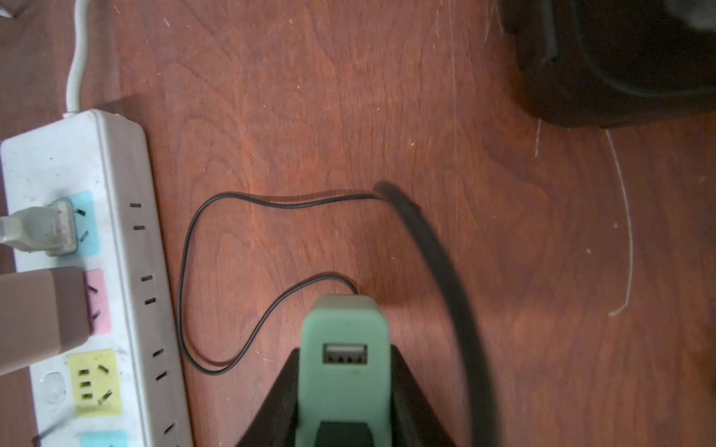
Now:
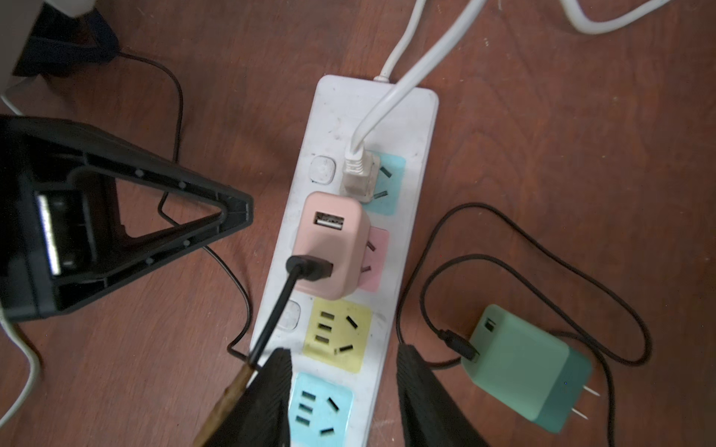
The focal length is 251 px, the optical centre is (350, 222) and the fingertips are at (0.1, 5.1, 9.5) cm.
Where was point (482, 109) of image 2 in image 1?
[185, 93]
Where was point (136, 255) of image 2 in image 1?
out of view
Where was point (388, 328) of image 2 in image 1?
[133, 359]
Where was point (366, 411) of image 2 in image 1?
[141, 443]
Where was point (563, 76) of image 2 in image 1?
[241, 22]
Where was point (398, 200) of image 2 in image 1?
[98, 234]
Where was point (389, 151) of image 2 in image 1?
[76, 190]
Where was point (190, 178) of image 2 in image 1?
out of view
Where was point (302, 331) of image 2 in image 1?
[70, 396]
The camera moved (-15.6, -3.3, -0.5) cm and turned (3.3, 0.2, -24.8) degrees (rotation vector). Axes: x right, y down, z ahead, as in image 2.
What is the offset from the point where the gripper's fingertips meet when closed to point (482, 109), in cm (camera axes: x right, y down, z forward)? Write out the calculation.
Match in image 1: (185, 93)
Lens distortion: small
Without the rotation = (185, 93) rotated by (-3.3, -0.2, 24.8) degrees = (254, 55)
Disparity in x = 254 - 482 = -228 px
Pixels from centre = 254 - 350 = -96 px
Depth = (focal length * move right - pixels from centre * move ahead) / disparity = (251 * (-15.6) - (-96) * (-0.5)) / (-228) = (-3915.6 - 48) / (-228) = -3963.6 / (-228) = 17.4 cm
Right of the camera: about 9.2 cm
Down from the camera: about -7.3 cm
Offset = (right, down, depth) - fingertips = (9.2, -7.3, 17.4) - (0.1, 5.1, 9.5) = (9.1, -12.4, 7.9) cm
Between the fingers? no
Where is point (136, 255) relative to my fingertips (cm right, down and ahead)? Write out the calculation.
Match in image 1: out of view, so can't triangulate
Depth: about 10.5 cm
Right of the camera = (x - centre x) * depth / focal length = (136 - 350) * 10.5 / 251 = -9.0 cm
Down from the camera = (y - centre y) * depth / focal length = (255 - 222) * 10.5 / 251 = 1.4 cm
Offset = (right, down, depth) - fingertips = (-9.0, 1.4, 10.5) - (0.1, 5.1, 9.5) = (-9.1, -3.7, 1.0) cm
Between the fingers? no
